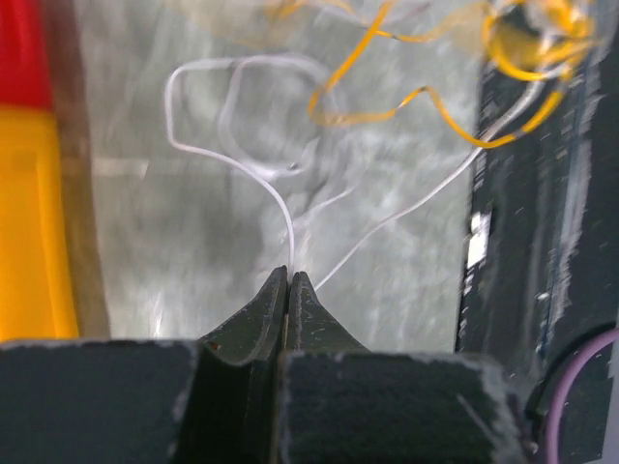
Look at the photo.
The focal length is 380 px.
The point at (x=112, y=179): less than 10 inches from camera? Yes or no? Yes
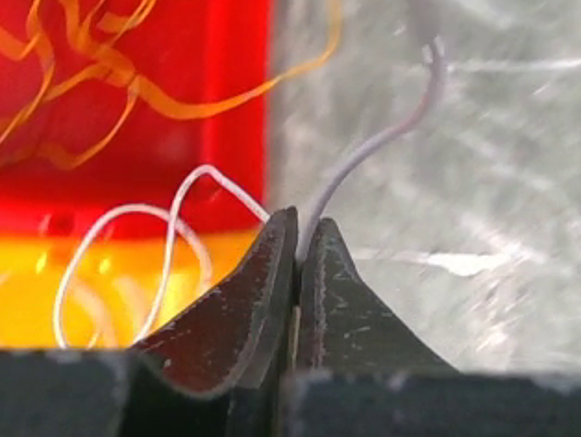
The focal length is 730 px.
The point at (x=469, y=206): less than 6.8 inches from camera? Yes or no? No
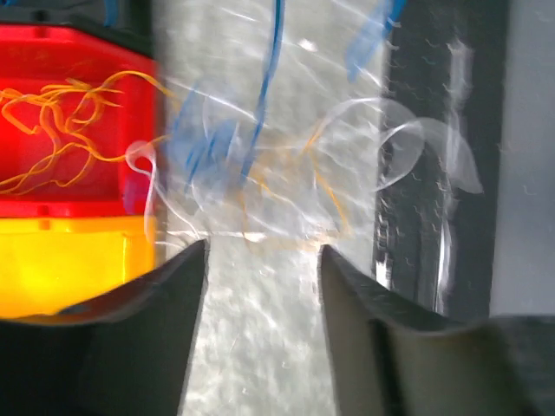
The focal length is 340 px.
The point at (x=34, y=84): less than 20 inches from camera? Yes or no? Yes
